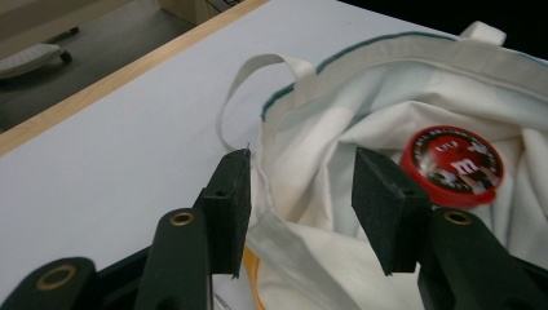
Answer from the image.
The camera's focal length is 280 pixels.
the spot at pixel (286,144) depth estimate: 24.3 cm
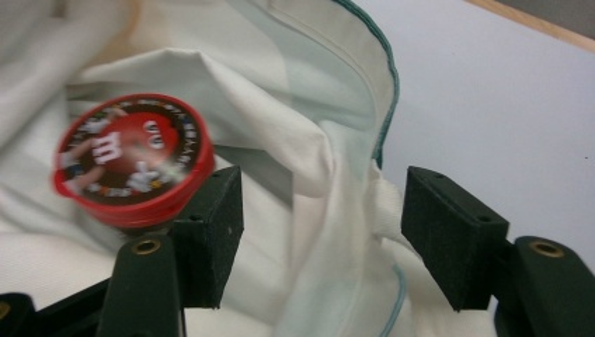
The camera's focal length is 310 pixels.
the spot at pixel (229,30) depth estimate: 20.2 cm
